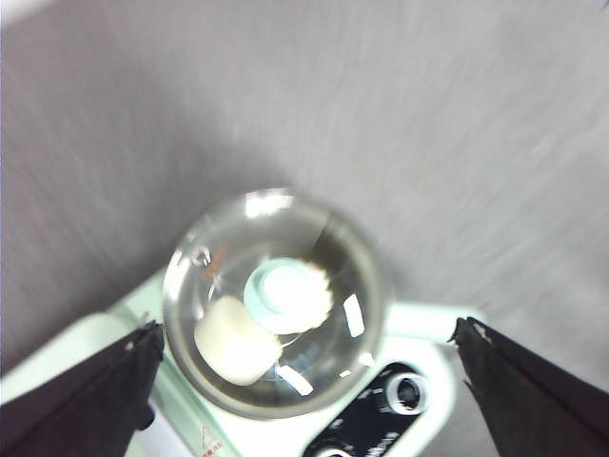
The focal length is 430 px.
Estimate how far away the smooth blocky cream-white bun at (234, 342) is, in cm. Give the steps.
Physical span ≈ 5.8 cm
Edges: (205, 315), (265, 372)
Span in pixels = √((265 - 205)² + (372 - 315)²) = 83 px
Distance from the camera = focal length · physical span / span in pixels = 430 · 5.8 / 83 = 30.0 cm
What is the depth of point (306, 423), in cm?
35.3
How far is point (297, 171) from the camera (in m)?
0.486
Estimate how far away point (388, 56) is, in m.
0.546
